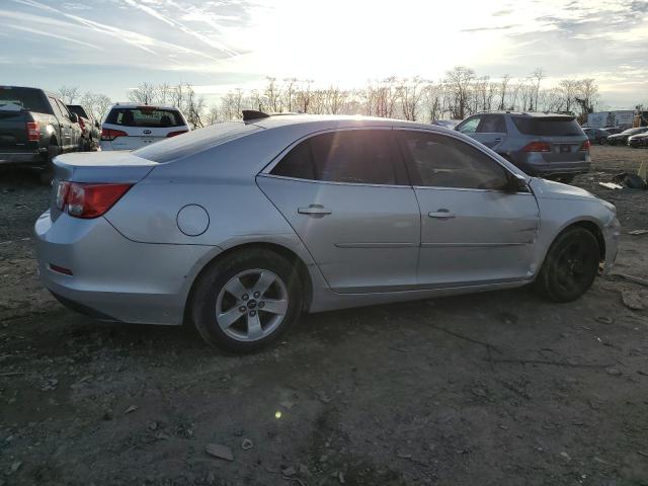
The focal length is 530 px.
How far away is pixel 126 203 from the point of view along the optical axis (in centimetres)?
307

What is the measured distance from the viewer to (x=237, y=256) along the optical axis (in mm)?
3270

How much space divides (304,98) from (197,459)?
50.1 metres

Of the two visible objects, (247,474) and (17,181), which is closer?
(247,474)

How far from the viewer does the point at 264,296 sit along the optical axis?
3.44 m

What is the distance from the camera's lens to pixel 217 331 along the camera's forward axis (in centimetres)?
331

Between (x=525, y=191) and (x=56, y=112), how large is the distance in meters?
10.8

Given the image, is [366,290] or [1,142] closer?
[366,290]

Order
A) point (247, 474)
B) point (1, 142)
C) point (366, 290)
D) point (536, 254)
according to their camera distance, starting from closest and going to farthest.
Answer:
point (247, 474) < point (366, 290) < point (536, 254) < point (1, 142)

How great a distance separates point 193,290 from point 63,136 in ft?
33.0

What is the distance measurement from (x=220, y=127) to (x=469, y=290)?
7.74ft

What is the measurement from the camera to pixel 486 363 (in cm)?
355

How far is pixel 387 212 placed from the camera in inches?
144

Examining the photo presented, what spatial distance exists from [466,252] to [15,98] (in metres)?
10.5

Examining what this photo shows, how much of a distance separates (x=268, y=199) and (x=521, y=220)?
7.13 ft

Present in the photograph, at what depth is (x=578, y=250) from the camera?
15.4ft

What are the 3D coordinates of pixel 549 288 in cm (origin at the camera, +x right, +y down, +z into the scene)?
(197, 39, 461)

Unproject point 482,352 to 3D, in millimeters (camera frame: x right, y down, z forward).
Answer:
(1119, 776, 3711)

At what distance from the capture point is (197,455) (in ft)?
8.24

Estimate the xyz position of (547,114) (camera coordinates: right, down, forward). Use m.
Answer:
(4.55, -2.61, 10.72)

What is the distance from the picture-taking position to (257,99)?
167 ft

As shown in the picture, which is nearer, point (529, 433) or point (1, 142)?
point (529, 433)

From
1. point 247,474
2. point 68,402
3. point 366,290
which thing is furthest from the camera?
point 366,290
